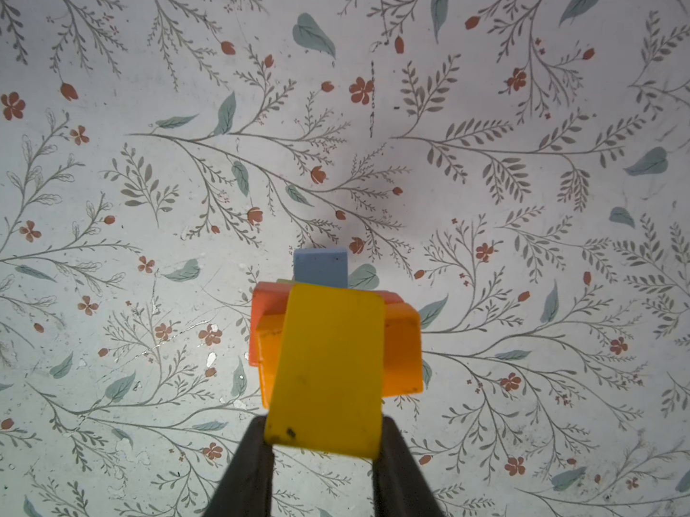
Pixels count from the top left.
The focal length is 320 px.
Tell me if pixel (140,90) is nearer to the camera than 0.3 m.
yes
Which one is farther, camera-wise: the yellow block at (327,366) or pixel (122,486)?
pixel (122,486)
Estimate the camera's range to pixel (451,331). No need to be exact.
0.26 m
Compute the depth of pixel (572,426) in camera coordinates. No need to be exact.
0.29 m
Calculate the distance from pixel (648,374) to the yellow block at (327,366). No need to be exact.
0.33 m
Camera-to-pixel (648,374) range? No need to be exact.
0.28 m
